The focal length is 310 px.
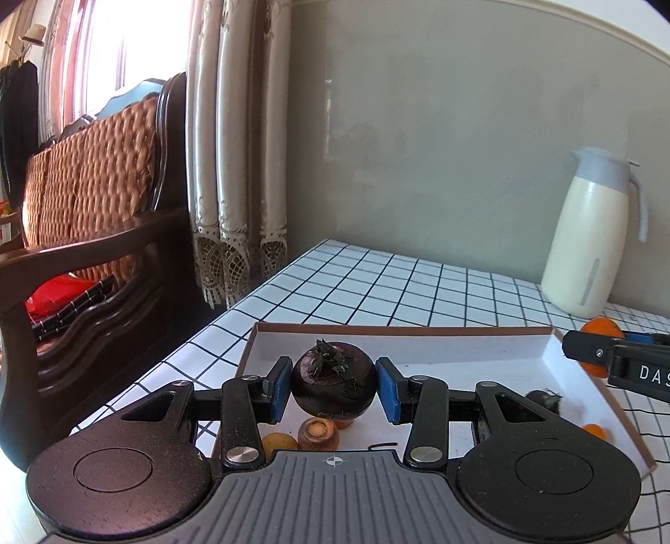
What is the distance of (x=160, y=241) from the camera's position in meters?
0.588

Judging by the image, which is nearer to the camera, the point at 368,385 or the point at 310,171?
the point at 368,385

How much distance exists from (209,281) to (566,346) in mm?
631

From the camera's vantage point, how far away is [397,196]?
56.6 centimetres

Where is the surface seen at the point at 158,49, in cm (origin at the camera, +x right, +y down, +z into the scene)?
(-63.8, -86.1, 73.8)

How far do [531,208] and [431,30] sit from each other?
38.0 centimetres

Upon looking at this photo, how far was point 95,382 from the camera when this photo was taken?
1.528 ft

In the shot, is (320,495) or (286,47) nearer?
(320,495)

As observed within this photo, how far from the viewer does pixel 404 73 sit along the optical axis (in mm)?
465

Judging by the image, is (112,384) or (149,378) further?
(112,384)

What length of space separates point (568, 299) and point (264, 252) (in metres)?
0.571

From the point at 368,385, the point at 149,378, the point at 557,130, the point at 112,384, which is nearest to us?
the point at 368,385

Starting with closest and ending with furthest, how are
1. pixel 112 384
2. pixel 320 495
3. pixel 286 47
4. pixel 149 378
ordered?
pixel 320 495 → pixel 149 378 → pixel 286 47 → pixel 112 384

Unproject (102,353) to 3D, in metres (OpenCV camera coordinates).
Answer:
(-0.465, 0.131, 0.491)

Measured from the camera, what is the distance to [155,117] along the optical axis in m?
0.547

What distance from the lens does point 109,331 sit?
1.704 ft

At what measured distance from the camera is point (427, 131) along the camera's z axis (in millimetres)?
497

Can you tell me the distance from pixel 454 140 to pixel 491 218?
6.11 inches

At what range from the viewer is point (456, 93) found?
0.447 metres

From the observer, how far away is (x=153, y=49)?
29.29 inches

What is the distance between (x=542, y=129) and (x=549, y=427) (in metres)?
0.561

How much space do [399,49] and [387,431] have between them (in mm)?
602

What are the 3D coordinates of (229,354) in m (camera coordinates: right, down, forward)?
(-0.111, 0.069, 0.311)
